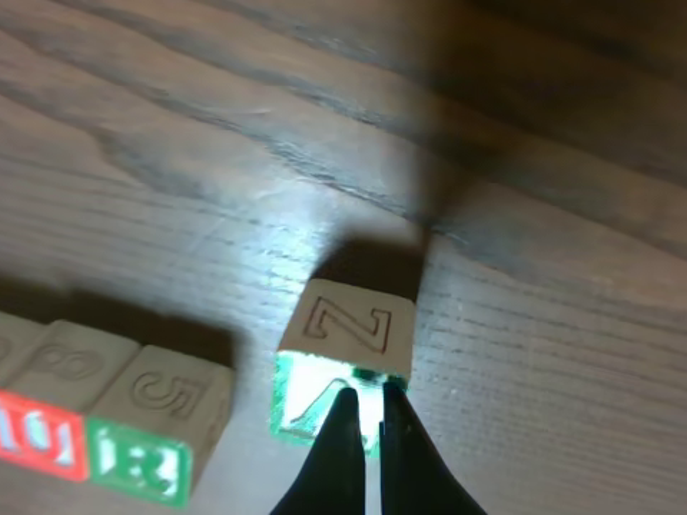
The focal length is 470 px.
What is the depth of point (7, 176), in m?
0.13
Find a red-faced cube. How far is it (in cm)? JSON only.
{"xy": [36, 429], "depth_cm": 12.9}
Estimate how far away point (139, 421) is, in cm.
12.5
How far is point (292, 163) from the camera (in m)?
0.11
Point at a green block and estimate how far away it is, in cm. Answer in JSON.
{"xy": [140, 462], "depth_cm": 12.8}
